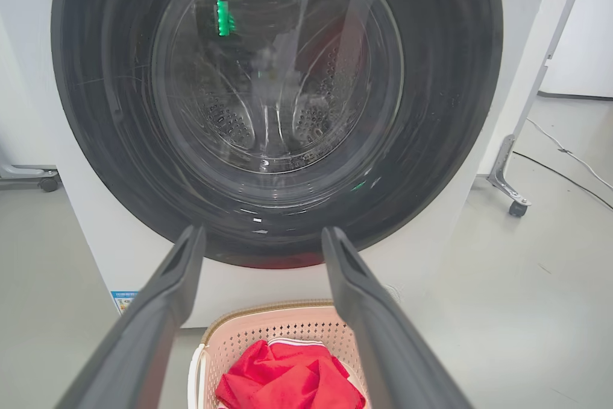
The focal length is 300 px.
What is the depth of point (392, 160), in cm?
36.3
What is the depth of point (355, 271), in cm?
7.8
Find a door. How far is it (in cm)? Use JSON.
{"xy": [95, 126], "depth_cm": 31.8}
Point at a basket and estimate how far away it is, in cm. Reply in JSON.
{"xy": [269, 309], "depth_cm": 46.3}
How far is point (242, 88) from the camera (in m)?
0.381
